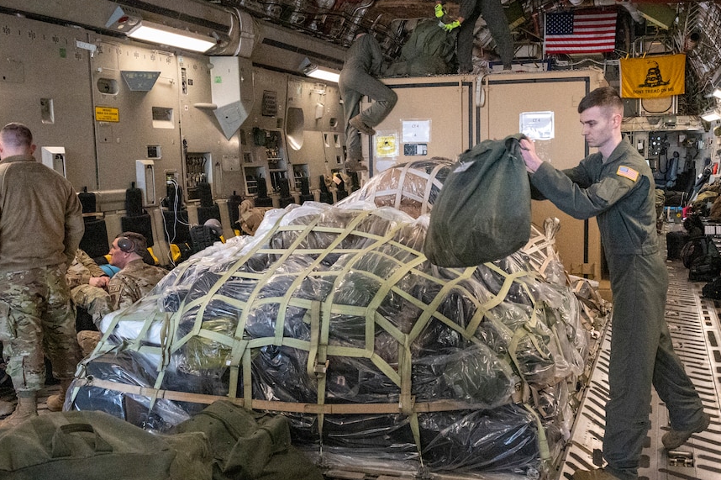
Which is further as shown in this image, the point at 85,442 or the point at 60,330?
the point at 60,330

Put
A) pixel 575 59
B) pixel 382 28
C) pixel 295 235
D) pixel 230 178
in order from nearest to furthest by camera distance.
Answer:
pixel 295 235
pixel 230 178
pixel 382 28
pixel 575 59

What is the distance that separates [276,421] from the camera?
12.2 ft

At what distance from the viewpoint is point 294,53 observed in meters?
11.9

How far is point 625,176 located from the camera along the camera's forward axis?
11.5 feet

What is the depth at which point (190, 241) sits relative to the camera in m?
9.59

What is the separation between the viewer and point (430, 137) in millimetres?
7500

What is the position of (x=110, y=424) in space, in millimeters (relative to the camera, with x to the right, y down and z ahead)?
(-827, 609, 2376)

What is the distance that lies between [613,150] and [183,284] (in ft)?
8.97

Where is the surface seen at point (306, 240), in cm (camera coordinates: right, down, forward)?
(-37, 0, 481)

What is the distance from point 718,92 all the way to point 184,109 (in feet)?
40.8

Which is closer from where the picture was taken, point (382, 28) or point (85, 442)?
point (85, 442)

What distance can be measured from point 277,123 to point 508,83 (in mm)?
5690

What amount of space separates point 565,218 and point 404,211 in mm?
2336

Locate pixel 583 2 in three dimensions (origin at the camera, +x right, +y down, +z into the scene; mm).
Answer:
(4277, -4542, 13489)

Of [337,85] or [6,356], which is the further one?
[337,85]

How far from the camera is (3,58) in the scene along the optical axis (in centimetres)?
694

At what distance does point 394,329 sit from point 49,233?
3126 mm

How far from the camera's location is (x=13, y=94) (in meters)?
7.06

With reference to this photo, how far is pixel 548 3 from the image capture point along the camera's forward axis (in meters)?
13.9

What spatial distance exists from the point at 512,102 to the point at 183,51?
4.65 meters

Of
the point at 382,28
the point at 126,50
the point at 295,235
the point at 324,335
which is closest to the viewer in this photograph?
the point at 324,335

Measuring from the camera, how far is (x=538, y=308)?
440 cm
